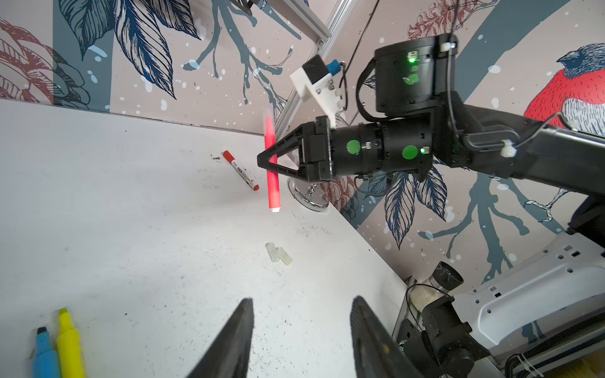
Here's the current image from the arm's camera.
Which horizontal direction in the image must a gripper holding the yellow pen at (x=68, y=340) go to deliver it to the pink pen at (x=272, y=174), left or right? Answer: right
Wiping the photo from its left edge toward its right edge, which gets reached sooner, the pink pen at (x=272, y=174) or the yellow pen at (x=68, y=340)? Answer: the yellow pen
